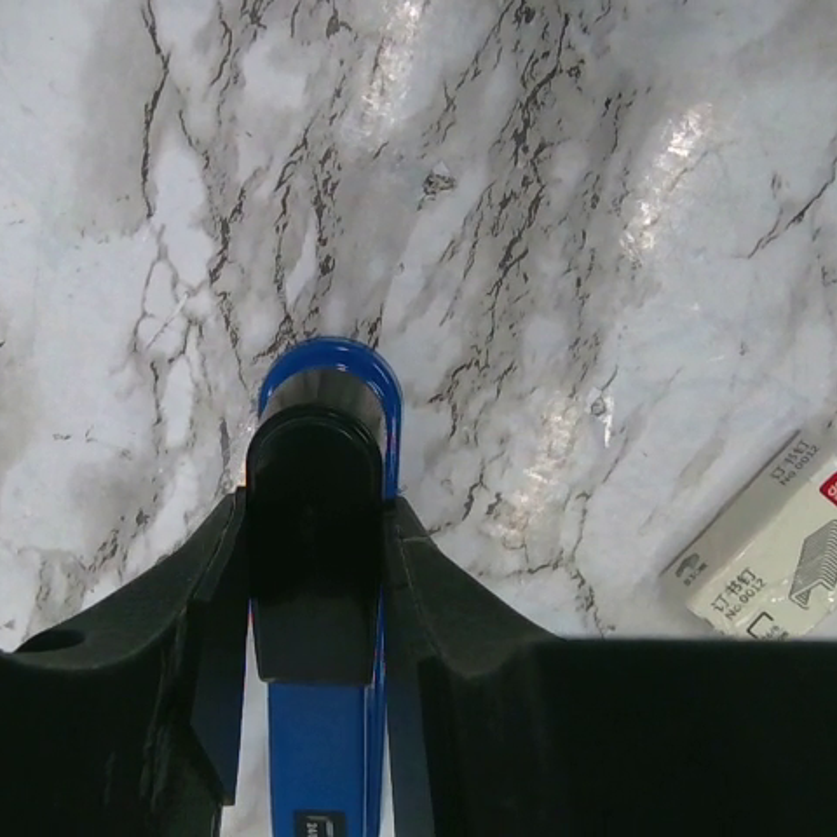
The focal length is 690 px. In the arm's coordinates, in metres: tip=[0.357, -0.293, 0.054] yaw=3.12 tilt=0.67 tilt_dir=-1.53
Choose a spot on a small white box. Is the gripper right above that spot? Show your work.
Small white box: pixel (816, 522)
Going straight down, the gripper lands at: (320, 512)
Gap right in the image ≈ 0.120 m
Gap up in the image ≈ -0.008 m
Image right, in the arm's axes = (cos(yaw), sin(yaw)) = (cos(3.12), sin(3.12)) = (-1.000, 0.022)
Image up, in the arm's axes = (-sin(yaw), cos(yaw)) = (-0.022, -1.000)
Move = gap right × image right + gap up × image up = 0.120 × (-1.000, 0.022) + (-0.008) × (-0.022, -1.000) = (-0.120, 0.011) m
Target = tip + move = (0.357, -0.293) + (-0.120, 0.011) = (0.237, -0.282) m
Distance to move = √((-0.120)² + 0.011²) = 0.121 m
Lined up (within 0.02 m)? 0.121 ≥ 0.02, so no
